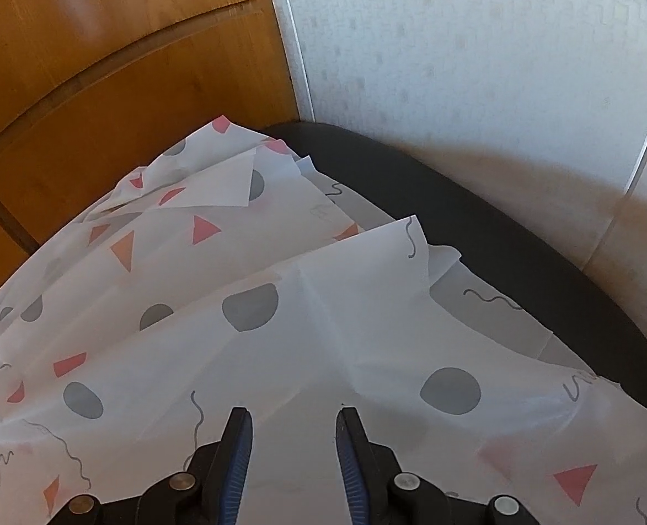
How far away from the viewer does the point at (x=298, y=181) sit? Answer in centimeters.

30.7 centimeters.

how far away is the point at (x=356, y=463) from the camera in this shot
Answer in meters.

0.079 meters.

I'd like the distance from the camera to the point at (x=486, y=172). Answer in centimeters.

29.2 centimeters.

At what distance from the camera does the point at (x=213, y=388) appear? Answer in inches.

6.9 inches.

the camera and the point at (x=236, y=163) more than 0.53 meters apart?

No.

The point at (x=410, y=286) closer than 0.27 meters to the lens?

Yes.

